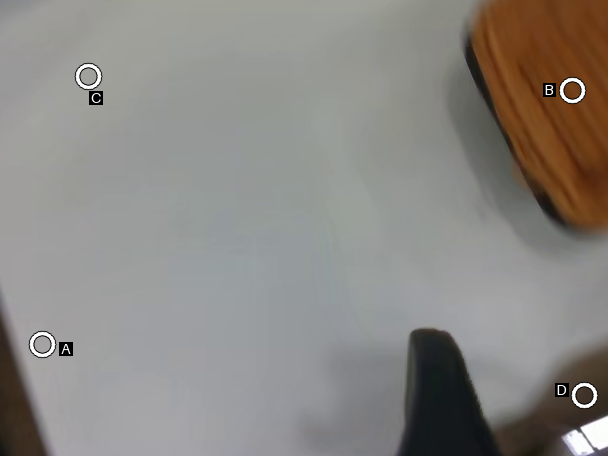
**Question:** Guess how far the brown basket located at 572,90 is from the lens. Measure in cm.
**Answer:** 53.9cm

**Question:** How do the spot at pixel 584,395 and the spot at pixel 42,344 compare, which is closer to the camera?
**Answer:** the spot at pixel 584,395

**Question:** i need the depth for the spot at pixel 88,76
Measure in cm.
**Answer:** 68.1cm

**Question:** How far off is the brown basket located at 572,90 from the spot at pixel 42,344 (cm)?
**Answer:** 53.2cm

